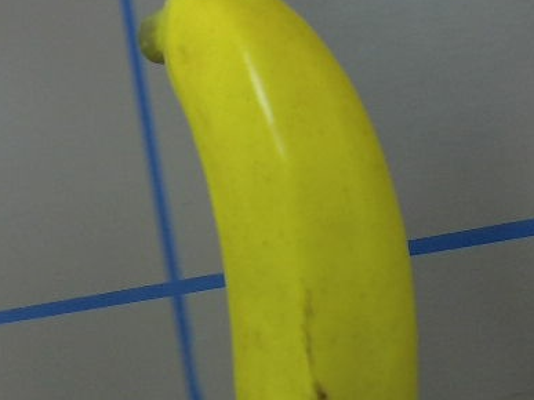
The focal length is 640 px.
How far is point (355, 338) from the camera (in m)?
0.13
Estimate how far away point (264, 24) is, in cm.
14.9
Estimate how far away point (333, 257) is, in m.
0.13
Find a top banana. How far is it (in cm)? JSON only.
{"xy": [311, 233], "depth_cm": 13.0}
